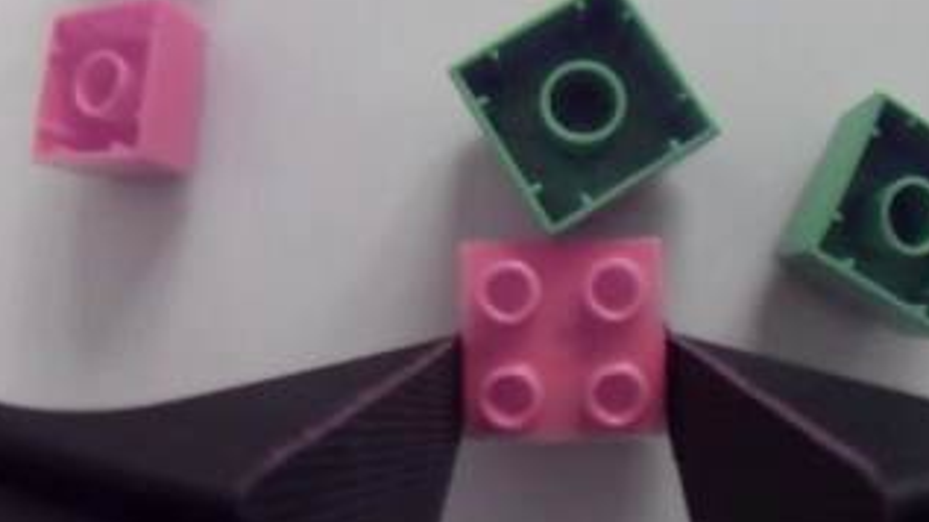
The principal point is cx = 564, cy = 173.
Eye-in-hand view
[request] How many millimetres is the green bricks from the camera along each axis? The axes are x right, y down, z forward; give signed x, y, z.
[reply] (3, -11, 112)
